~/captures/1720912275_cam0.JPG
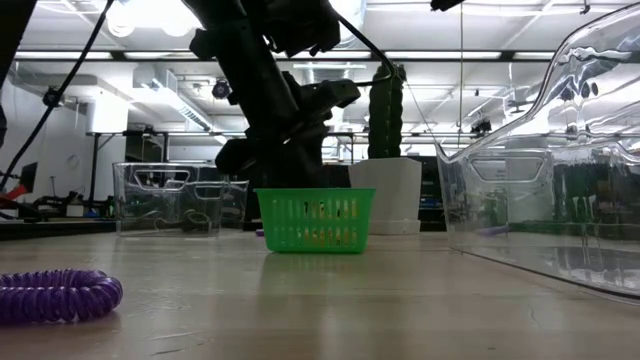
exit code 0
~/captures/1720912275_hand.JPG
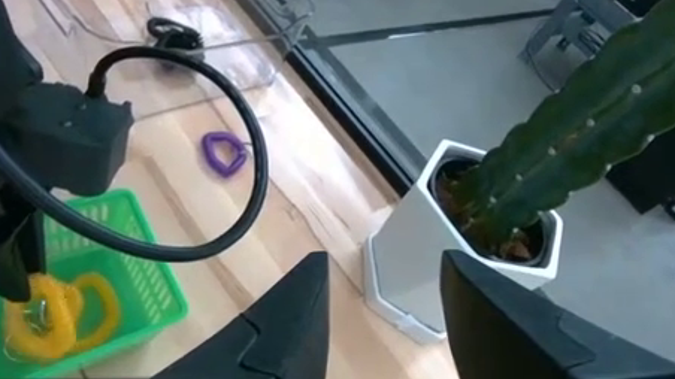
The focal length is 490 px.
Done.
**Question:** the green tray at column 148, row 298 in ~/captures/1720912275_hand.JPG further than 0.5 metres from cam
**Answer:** no

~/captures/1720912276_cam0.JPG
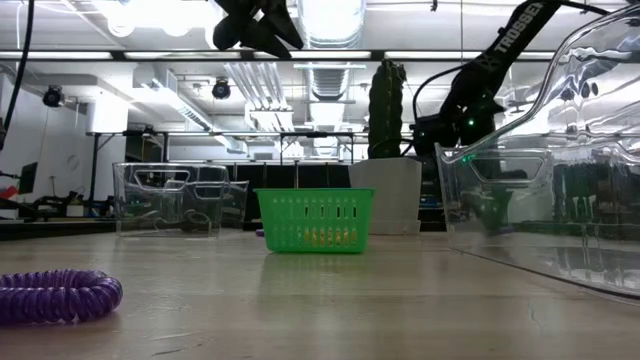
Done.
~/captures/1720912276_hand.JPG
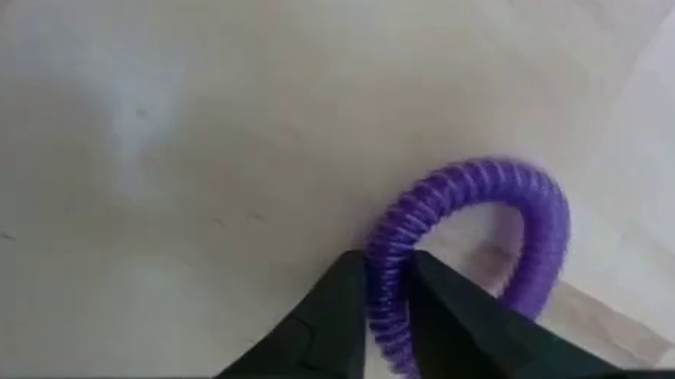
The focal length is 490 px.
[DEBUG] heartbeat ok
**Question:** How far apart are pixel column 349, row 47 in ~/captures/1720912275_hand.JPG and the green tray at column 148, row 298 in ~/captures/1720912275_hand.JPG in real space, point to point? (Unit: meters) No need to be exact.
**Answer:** 2.2

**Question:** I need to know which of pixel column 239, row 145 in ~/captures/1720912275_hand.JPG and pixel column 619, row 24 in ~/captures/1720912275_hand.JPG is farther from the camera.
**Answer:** pixel column 619, row 24 in ~/captures/1720912275_hand.JPG

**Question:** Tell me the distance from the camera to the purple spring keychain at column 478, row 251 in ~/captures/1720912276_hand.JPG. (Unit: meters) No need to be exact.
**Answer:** 0.1

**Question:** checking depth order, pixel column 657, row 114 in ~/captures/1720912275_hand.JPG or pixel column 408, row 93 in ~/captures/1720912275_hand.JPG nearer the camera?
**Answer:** pixel column 657, row 114 in ~/captures/1720912275_hand.JPG

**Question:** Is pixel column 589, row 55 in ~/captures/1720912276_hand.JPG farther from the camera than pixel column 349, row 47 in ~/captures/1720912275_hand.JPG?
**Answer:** no

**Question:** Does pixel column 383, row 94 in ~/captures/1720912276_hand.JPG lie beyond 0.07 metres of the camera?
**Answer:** yes

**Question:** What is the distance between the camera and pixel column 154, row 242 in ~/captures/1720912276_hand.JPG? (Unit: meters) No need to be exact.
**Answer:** 0.1

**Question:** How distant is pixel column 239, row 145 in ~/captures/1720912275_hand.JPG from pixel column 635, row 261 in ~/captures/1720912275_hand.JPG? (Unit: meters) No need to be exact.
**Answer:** 2.4

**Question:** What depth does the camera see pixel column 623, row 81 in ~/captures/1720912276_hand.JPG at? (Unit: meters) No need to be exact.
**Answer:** 0.1

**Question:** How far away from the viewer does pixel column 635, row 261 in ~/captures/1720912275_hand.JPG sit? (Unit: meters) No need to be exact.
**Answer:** 2.3

